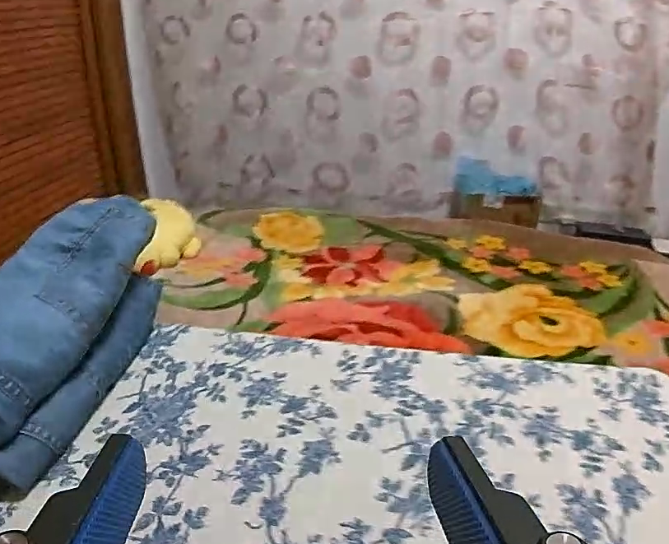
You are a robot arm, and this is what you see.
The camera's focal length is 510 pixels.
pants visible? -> Yes
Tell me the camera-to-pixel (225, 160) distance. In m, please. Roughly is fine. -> 2.1 meters
